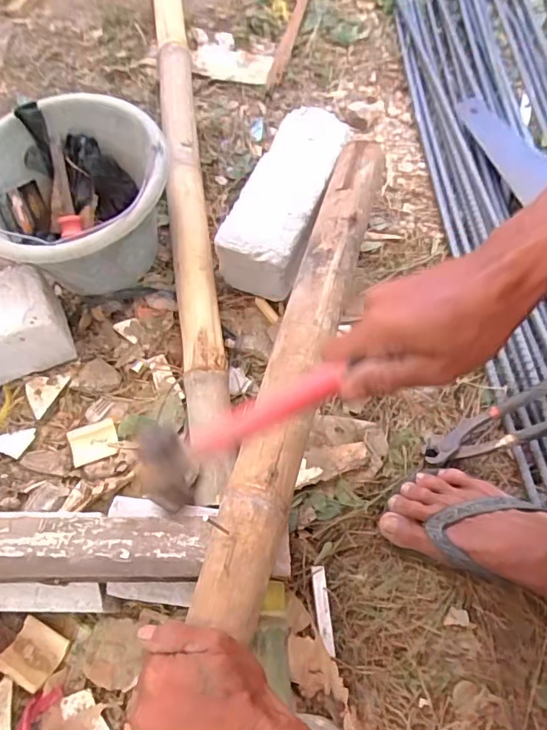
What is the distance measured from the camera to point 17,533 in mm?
465

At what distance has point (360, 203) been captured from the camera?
63.3cm

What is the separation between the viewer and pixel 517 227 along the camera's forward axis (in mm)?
350

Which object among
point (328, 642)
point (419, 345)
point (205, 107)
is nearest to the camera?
point (419, 345)

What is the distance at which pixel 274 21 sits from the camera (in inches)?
38.14

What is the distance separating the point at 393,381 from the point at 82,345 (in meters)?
0.502

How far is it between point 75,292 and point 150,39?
53.7cm

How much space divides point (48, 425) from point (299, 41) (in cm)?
78.4

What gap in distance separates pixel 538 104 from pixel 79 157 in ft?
2.395

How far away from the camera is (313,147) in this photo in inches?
28.88

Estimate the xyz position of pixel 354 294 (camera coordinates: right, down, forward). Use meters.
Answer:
(0.109, -0.094, 0.712)

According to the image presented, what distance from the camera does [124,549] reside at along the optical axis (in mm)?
462

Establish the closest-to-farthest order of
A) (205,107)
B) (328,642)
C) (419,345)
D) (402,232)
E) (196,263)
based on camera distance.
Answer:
(419,345)
(328,642)
(196,263)
(402,232)
(205,107)

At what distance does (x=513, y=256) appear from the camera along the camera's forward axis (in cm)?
33.3

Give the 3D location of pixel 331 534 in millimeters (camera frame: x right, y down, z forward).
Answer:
(66, 193, 583)

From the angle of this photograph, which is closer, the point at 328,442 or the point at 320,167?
the point at 328,442

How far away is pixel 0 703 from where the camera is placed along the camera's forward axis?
500 millimetres

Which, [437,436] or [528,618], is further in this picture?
[437,436]

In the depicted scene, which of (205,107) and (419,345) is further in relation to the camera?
(205,107)

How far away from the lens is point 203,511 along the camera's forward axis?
0.550m

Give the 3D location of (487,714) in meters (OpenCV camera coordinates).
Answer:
(0.205, 0.335, 0.492)

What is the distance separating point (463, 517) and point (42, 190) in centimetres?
69.4

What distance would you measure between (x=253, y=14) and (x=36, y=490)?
90.3 cm
